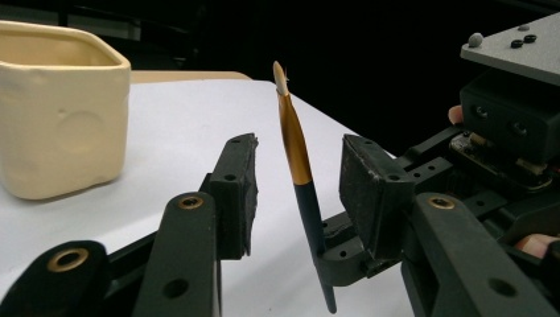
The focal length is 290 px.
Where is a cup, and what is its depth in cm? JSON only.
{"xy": [65, 73], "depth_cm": 17.6}
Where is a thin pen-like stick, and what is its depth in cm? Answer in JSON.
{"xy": [292, 134], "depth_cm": 9.2}
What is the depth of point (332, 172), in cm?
40.9
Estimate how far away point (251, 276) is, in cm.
22.5
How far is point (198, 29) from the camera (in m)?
1.06
